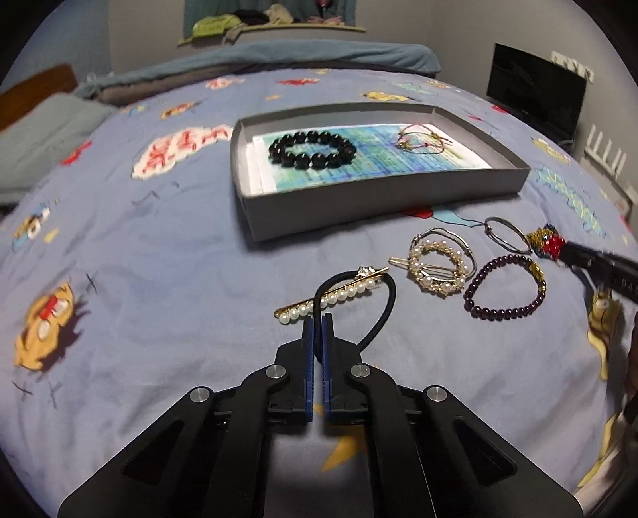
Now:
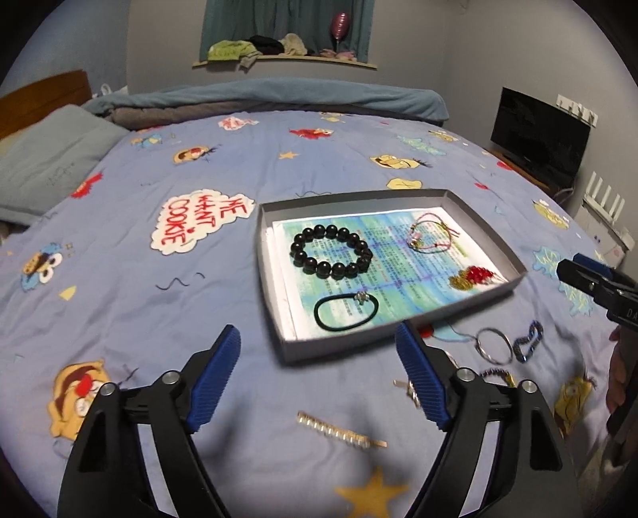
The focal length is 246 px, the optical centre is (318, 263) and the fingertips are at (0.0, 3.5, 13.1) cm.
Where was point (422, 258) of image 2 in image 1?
[413, 157]
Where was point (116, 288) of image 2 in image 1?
[94, 215]
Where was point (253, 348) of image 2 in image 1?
[220, 237]
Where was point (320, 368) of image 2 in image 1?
[296, 248]
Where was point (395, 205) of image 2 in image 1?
[381, 119]
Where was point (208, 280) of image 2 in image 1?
[182, 187]
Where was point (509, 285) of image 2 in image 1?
[510, 173]
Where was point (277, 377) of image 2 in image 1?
[245, 261]
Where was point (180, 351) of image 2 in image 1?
[145, 248]
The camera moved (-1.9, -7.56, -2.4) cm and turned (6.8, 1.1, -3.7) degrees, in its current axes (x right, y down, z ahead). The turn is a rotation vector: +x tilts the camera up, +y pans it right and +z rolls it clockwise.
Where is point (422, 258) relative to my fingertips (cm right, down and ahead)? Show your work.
Match in image 1: (413, 157)
Lens distortion: too large to triangulate
Estimated depth ≈ 27.7 cm
Right of the camera ≈ 12.5 cm
Down from the camera ≈ -0.5 cm
Offset = (right, down, depth) - fingertips = (12.5, -0.5, 27.7) - (0.0, 3.5, 13.1) = (12.5, -4.0, 14.6) cm
Would closing now pinch that exact spot? no
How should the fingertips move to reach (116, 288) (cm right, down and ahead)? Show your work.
Match in image 1: (94, 215)
Lens distortion: too large to triangulate
Estimated depth ≈ 21.0 cm
Right of the camera ≈ -23.2 cm
Down from the camera ≈ 2.9 cm
Offset = (right, down, depth) - fingertips = (-23.2, 2.9, 21.0) - (0.0, 3.5, 13.1) = (-23.2, -0.6, 7.9) cm
Would closing now pinch that exact spot? no
